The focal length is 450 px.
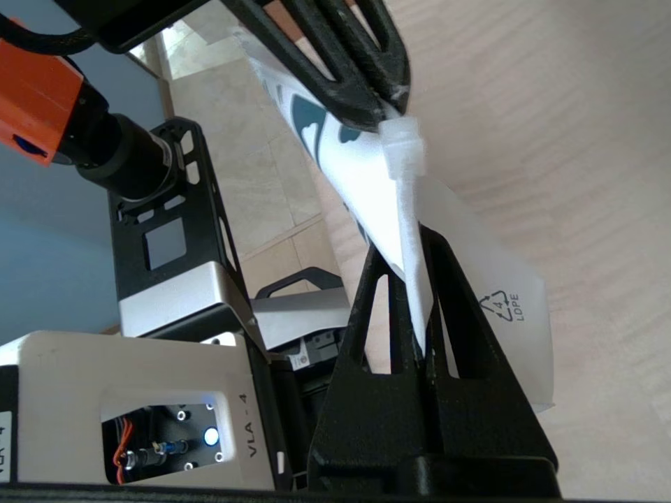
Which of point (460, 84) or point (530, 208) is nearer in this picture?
point (530, 208)

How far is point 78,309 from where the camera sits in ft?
4.160

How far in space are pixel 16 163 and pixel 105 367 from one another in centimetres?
76.4

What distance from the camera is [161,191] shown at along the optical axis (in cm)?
58.1

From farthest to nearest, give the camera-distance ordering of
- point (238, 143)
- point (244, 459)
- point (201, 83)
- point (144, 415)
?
point (201, 83) → point (238, 143) → point (144, 415) → point (244, 459)

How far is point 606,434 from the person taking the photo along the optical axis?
0.180 metres

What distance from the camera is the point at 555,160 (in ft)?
0.755

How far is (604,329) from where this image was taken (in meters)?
0.195

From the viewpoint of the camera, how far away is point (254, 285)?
1342mm

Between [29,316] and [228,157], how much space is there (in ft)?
2.450

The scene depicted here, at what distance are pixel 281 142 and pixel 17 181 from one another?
757 millimetres

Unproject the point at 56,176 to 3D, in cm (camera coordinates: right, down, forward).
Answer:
(-56.9, -15.5, 95.3)

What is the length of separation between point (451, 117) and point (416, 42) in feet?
0.208

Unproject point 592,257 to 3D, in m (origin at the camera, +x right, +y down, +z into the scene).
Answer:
(0.125, 0.003, 0.207)

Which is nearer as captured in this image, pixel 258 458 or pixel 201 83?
pixel 258 458

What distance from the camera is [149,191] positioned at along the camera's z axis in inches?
22.87

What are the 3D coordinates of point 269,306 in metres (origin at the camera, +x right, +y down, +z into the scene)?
(-0.134, 0.112, 0.938)

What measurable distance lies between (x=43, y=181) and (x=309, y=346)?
24.54 inches

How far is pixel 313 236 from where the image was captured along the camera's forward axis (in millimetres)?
1292

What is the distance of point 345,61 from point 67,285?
1.234 metres

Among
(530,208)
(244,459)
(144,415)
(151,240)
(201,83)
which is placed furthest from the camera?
(201,83)

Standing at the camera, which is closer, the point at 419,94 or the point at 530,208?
the point at 530,208

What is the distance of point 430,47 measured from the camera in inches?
11.18
